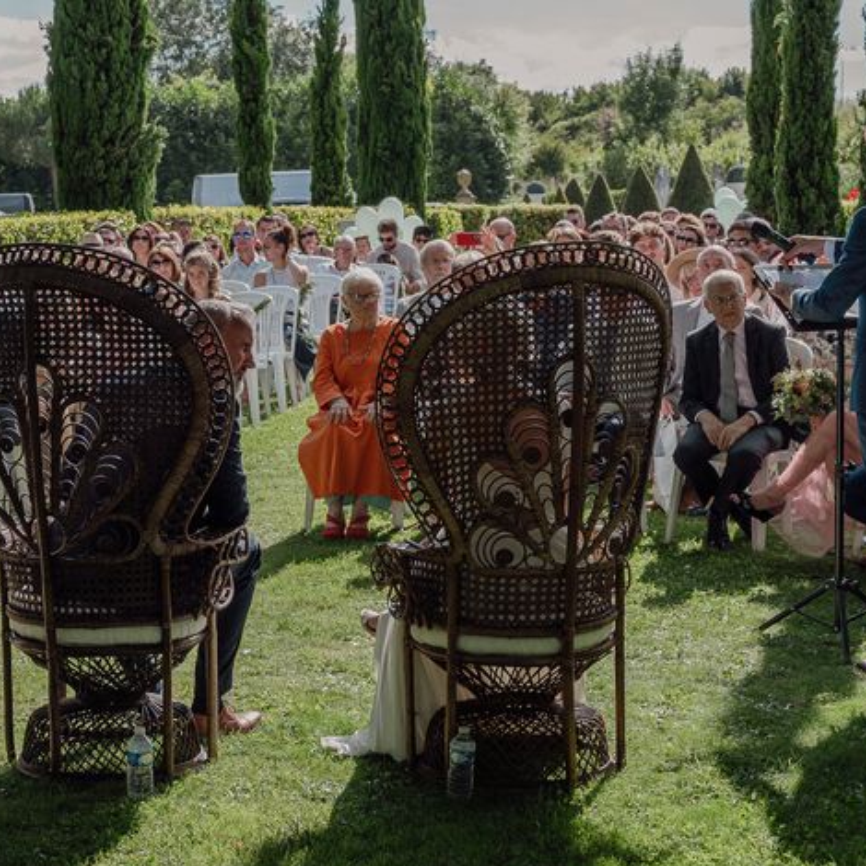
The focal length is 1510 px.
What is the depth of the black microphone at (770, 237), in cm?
595.3
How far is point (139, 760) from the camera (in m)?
4.66
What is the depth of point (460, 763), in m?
4.60
